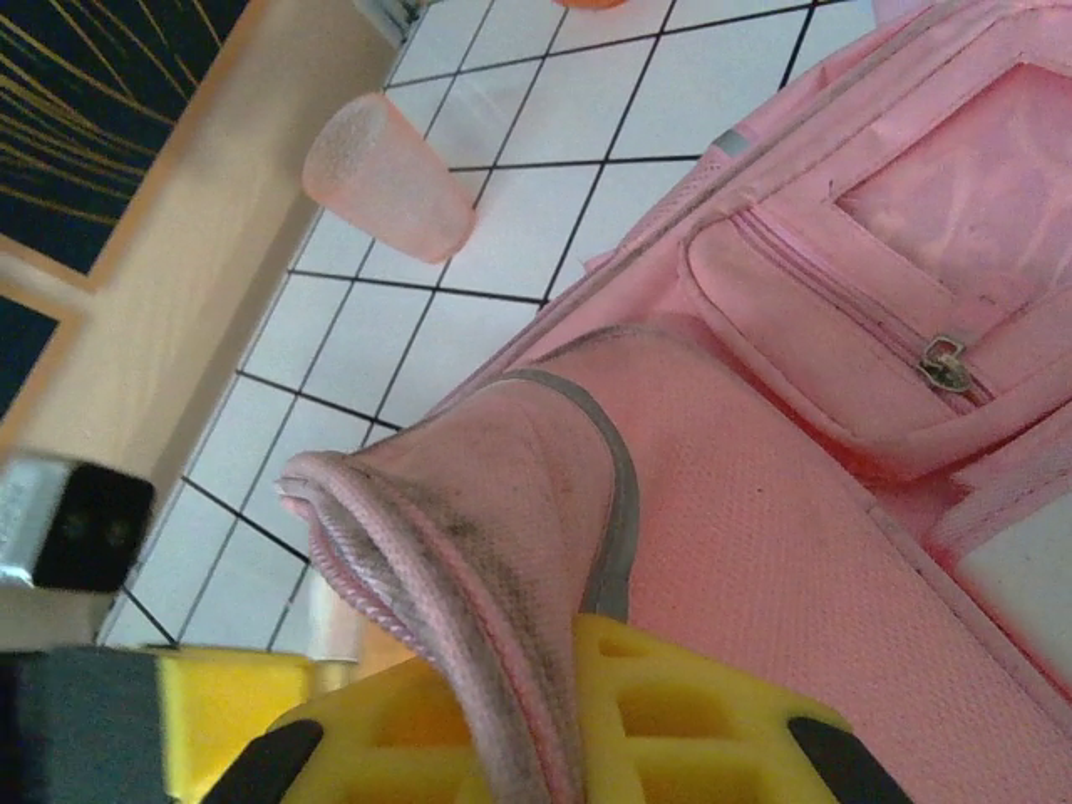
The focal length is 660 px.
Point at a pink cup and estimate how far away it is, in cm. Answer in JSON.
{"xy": [386, 176], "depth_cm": 39.4}
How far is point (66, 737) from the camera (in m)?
0.166
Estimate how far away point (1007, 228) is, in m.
0.235
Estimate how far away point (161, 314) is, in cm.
60.0
